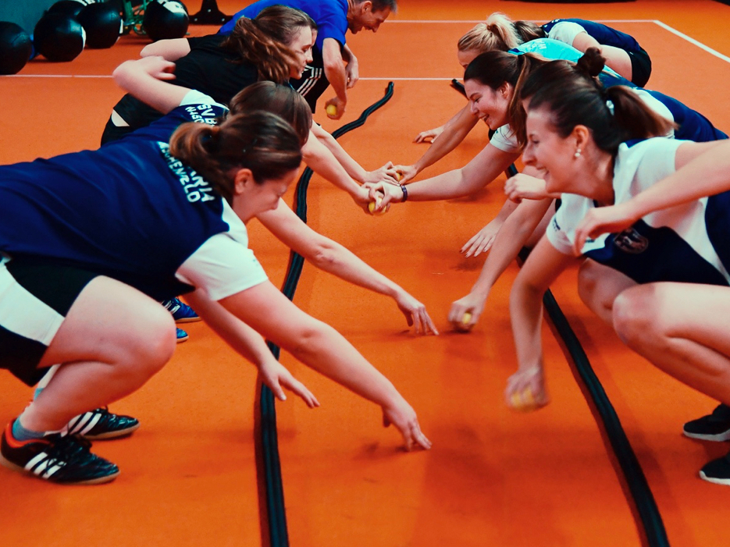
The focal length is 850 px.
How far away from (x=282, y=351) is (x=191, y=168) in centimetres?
91

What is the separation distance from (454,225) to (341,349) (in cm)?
189

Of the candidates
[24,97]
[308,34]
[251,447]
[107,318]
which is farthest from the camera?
[24,97]

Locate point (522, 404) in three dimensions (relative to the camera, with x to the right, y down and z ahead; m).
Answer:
(0.35, 0.29, 1.87)

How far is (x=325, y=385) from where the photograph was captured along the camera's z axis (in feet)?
7.83

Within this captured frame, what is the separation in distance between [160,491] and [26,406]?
558 mm

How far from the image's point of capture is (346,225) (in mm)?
3587

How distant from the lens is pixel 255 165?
174cm

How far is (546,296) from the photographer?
2906mm

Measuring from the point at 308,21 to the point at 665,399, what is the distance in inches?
65.5

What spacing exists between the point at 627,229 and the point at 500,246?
862 millimetres

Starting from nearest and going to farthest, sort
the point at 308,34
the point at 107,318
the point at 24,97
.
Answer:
1. the point at 107,318
2. the point at 308,34
3. the point at 24,97

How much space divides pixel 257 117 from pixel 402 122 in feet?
11.6

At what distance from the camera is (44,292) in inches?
68.6

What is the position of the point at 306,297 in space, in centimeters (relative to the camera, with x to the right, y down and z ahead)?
(-20, 8, 294)

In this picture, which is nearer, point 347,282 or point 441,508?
point 441,508

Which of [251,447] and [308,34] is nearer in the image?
[251,447]

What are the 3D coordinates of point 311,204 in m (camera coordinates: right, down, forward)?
(-0.24, -0.31, 3.84)

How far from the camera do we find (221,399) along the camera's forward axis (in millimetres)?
2321

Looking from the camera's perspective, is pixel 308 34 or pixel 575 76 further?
pixel 308 34

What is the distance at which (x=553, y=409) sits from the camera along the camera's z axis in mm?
2253

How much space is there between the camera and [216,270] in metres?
1.71

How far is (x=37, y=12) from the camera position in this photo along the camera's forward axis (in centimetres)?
744
